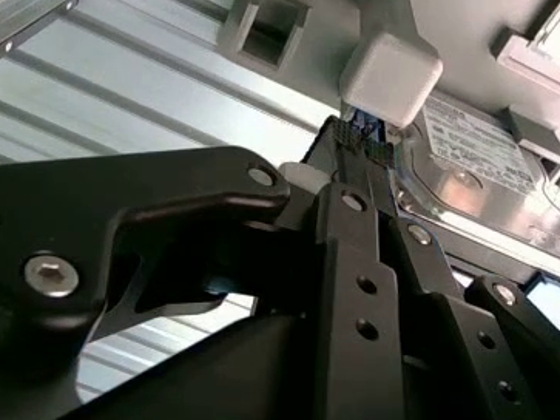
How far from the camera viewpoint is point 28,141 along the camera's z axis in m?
0.410

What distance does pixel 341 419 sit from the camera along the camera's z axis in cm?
6.7

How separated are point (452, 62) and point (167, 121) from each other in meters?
0.179

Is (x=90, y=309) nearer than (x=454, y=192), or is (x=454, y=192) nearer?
(x=90, y=309)

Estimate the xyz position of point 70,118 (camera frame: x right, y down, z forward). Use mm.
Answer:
(-134, -59, 397)

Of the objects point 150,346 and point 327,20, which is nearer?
point 327,20

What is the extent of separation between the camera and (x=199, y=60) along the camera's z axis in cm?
36.7

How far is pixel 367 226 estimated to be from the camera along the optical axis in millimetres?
119

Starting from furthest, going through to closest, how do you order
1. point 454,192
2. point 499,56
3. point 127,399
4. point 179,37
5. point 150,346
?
1. point 150,346
2. point 179,37
3. point 499,56
4. point 454,192
5. point 127,399

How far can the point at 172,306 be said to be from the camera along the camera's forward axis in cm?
10.5

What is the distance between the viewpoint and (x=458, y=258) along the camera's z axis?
23.9 cm

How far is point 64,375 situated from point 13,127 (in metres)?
0.369

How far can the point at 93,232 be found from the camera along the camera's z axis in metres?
0.082

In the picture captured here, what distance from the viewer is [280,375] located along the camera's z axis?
0.263 feet

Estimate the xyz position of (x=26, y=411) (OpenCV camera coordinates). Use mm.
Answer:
(-28, 22, 69)

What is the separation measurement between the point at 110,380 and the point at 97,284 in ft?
1.629

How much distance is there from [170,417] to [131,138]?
0.350m
